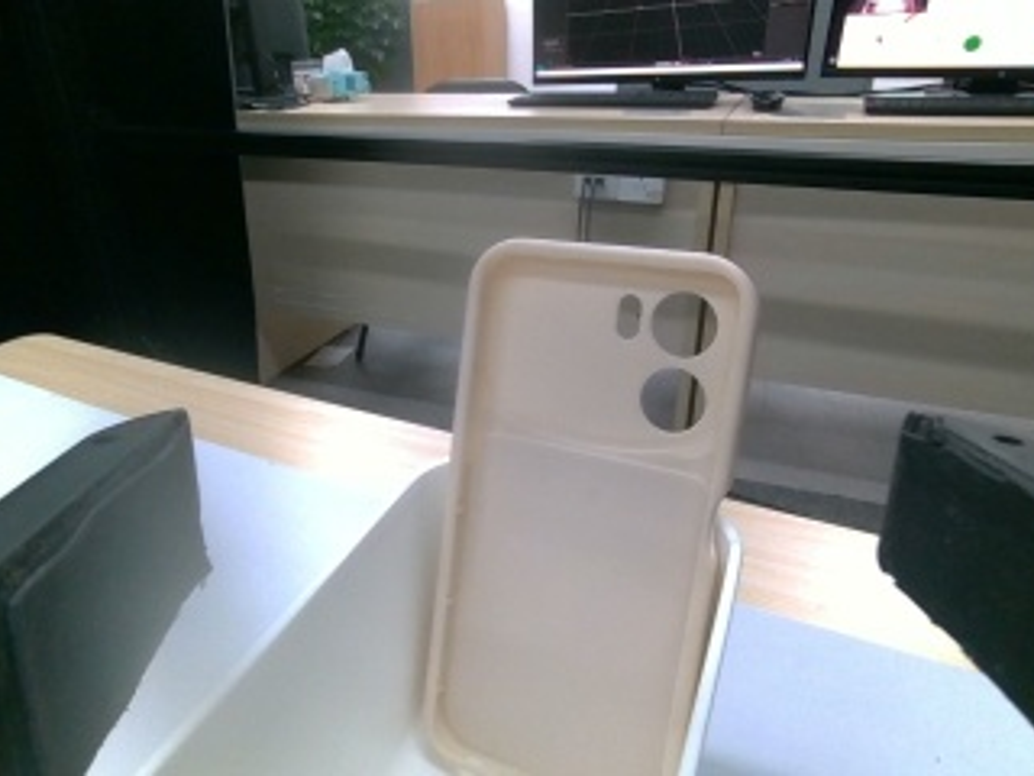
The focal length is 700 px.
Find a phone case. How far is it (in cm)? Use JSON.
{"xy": [583, 551], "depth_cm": 20.9}
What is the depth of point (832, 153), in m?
0.849
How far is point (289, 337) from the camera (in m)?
2.016
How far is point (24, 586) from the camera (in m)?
0.058
